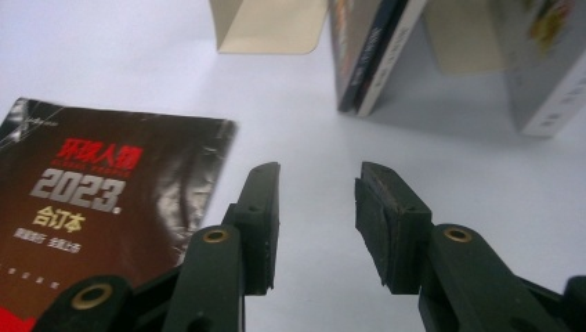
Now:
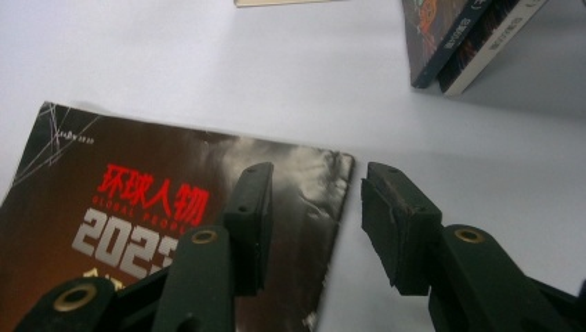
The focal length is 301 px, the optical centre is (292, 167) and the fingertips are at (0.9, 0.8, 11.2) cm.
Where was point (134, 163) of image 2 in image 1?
[88, 136]
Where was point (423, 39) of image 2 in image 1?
[342, 79]
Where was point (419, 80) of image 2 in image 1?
[341, 107]
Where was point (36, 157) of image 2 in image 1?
[6, 136]
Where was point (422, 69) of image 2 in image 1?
[342, 99]
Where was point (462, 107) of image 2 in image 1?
[370, 125]
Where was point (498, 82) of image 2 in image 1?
[389, 110]
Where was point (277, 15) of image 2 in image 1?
[248, 62]
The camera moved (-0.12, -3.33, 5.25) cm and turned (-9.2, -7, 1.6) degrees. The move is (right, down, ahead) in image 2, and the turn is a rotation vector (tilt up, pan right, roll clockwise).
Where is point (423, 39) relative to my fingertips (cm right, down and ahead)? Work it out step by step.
Match in image 1: (342, 79)
Lens distortion: small
Corrected for the turn = (342, 79) rotated by (9.2, 7, -1.6) degrees = (382, 18)
Parallax in x = 382 - 423 = -41 px
Pixels from centre = 382 - 292 = 90 px
Depth = (focal length * move right - pixels from centre * move ahead) / parallax = (301 * (-0.12) - 90 * 5.25) / (-41) = (-36.12 - 472.5) / (-41) = -508.62 / (-41) = 12.4 cm
Right of the camera = (x - centre x) * depth / focal length = (423 - 292) * 12.4 / 301 = 5.4 cm
Down from the camera = (y - centre y) * depth / focal length = (39 - 167) * 12.4 / 301 = -5.3 cm
From the fingertips = (right, down, depth) - fingertips = (5.4, -5.3, 12.4) - (0.9, 0.8, 11.2) = (4.5, -6.1, 1.2) cm
Between the fingers? no
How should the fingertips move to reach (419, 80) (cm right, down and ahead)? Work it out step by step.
Match in image 1: (341, 107)
Lens distortion: small
Corrected for the turn = (341, 107) rotated by (9.2, 7, -1.6) degrees = (381, 50)
Parallax in x = 381 - 419 = -38 px
Pixels from centre = 381 - 292 = 89 px
Depth = (focal length * move right - pixels from centre * move ahead) / parallax = (301 * (-0.12) - 89 * 5.25) / (-38) = (-36.12 - 467.25) / (-38) = -503.37 / (-38) = 13.2 cm
Right of the camera = (x - centre x) * depth / focal length = (419 - 292) * 13.2 / 301 = 5.6 cm
Down from the camera = (y - centre y) * depth / focal length = (80 - 167) * 13.2 / 301 = -3.8 cm
From the fingertips = (right, down, depth) - fingertips = (5.6, -3.8, 13.2) - (0.9, 0.8, 11.2) = (4.7, -4.6, 2.0) cm
Between the fingers? no
